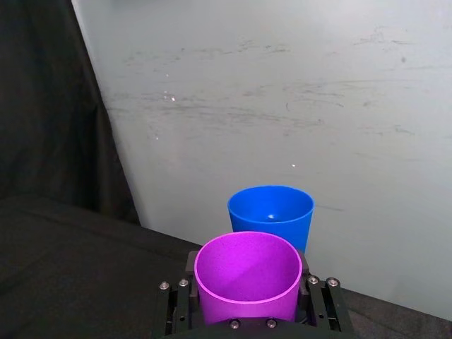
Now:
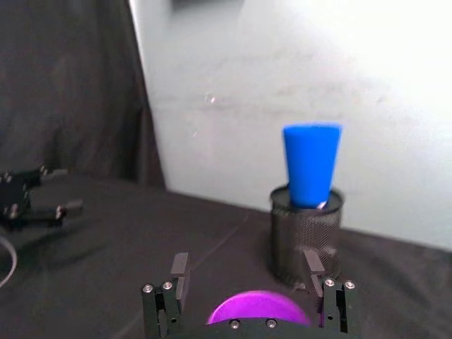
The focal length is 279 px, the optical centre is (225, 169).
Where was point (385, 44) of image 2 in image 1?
[374, 36]
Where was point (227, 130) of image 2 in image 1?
[192, 134]
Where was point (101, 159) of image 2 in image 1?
[48, 173]
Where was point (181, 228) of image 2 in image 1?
[120, 293]
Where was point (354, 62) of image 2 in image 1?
[335, 57]
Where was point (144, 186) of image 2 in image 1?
[91, 216]
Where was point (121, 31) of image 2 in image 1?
[55, 16]
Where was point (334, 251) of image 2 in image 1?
out of view
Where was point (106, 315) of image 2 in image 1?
out of view
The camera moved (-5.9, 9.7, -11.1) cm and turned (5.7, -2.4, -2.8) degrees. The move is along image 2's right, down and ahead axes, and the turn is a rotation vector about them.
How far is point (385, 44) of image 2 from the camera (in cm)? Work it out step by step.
In image 1: (374, 36)
Lens distortion: small
Corrected for the turn = (374, 36) rotated by (-5.7, 2.4, 2.8) degrees = (389, 73)
Shift in y = 73 - 44 = 29 px
Pixels from centre = 73 - 169 = -96 px
Depth = (focal length · move down - pixels from centre · move ahead) / shift = (279 · 9.7 - (-96) · (-11.1)) / 29 = (2706.3 - 1065.6) / 29 = 1640.7 / 29 = 56.6 cm
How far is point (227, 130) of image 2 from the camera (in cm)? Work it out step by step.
In image 1: (192, 134)
Lens distortion: small
Corrected for the turn = (192, 134) rotated by (-5.7, 2.4, 2.8) degrees = (205, 161)
Shift in y = 161 - 130 = 31 px
Pixels from centre = 161 - 169 = -8 px
Depth = (focal length · move down - pixels from centre · move ahead) / shift = (279 · 9.7 - (-8) · (-11.1)) / 31 = (2706.3 - 88.8) / 31 = 2617.5 / 31 = 84.4 cm
